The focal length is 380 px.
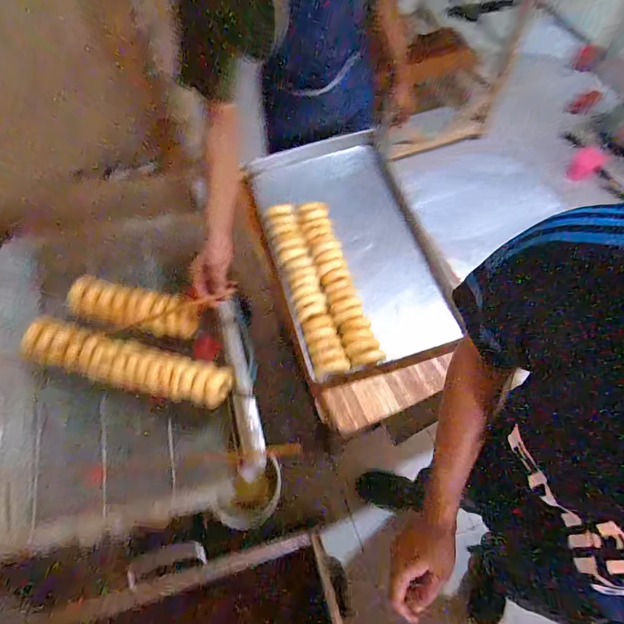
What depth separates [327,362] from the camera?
2.648ft

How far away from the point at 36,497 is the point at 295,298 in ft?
2.149

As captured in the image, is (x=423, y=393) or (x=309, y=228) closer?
(x=423, y=393)

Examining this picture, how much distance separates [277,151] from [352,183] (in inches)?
9.66

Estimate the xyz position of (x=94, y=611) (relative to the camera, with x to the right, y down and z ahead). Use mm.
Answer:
(-332, 458, 589)

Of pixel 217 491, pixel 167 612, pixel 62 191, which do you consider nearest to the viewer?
pixel 167 612

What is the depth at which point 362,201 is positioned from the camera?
45.94 inches

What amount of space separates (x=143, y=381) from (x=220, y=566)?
369 mm

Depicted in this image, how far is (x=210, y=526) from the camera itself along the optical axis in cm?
67.9

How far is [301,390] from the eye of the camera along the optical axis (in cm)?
79.4

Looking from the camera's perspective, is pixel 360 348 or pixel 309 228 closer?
pixel 360 348

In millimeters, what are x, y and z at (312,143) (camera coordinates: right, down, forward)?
(1, -484, 1100)

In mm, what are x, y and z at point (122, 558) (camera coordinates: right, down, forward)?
(-319, 414, 648)

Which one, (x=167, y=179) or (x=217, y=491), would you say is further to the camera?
(x=167, y=179)

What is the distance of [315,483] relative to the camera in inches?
28.40

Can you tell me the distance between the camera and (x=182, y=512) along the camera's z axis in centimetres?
69.4

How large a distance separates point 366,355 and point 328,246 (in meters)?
0.289

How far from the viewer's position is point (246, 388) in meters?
0.777

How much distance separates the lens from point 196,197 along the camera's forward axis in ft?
3.583

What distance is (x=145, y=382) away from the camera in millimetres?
782

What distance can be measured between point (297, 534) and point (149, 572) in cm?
24.9

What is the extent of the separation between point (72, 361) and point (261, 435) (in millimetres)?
411

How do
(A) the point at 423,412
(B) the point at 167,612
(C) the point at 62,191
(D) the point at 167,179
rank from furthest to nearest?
(D) the point at 167,179 > (C) the point at 62,191 > (A) the point at 423,412 > (B) the point at 167,612
